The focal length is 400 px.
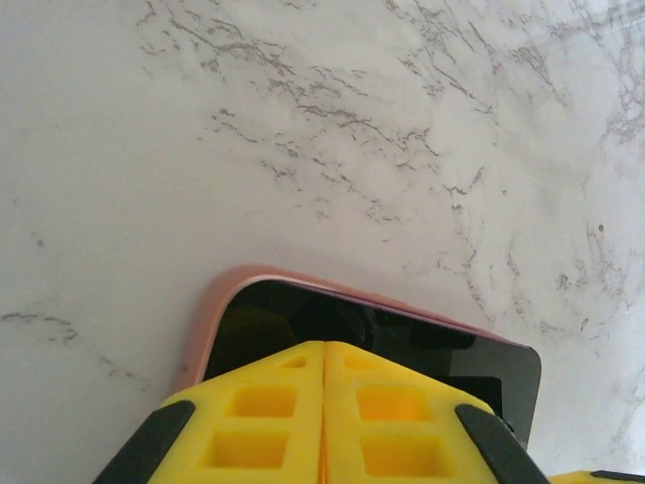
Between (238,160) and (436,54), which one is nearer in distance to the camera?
(238,160)

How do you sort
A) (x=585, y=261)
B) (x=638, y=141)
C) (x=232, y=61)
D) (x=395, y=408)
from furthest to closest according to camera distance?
1. (x=638, y=141)
2. (x=585, y=261)
3. (x=232, y=61)
4. (x=395, y=408)

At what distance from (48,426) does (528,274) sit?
20.1cm

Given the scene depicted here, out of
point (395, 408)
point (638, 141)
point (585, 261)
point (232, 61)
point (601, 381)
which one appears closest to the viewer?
point (395, 408)

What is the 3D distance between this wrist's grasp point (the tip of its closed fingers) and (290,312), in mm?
15

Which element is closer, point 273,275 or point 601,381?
point 273,275

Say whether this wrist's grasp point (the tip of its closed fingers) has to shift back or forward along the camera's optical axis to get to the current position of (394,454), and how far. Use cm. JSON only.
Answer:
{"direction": "back", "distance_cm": 3.6}

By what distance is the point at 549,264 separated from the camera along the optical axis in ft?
0.702

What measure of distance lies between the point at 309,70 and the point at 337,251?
0.175ft

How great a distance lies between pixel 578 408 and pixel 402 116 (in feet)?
0.740

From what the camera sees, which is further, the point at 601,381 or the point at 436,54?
the point at 601,381

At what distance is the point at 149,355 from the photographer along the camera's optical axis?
0.087 metres

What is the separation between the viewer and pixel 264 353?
98mm

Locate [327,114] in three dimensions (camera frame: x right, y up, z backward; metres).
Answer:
(0.002, 0.037, -0.117)

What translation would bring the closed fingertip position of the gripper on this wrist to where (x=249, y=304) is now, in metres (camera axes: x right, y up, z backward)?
(-0.018, 0.014, 0.001)

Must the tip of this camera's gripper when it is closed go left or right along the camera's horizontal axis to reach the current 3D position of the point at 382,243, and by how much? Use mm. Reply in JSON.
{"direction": "right", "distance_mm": 20}

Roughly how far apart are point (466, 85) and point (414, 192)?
0.057 meters

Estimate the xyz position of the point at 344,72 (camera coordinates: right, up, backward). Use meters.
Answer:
(0.007, 0.052, -0.121)

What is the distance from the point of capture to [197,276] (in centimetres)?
9.3

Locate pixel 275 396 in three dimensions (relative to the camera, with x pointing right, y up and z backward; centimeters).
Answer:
(-0.8, -2.8, -7.1)

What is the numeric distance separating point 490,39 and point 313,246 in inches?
5.23

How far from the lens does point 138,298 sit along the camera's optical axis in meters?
0.085

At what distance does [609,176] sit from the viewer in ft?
0.894

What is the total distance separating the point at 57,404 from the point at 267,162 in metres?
0.071

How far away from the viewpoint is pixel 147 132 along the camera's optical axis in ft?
0.283

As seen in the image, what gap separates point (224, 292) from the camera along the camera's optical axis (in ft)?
0.319

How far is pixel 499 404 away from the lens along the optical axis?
0.169 metres
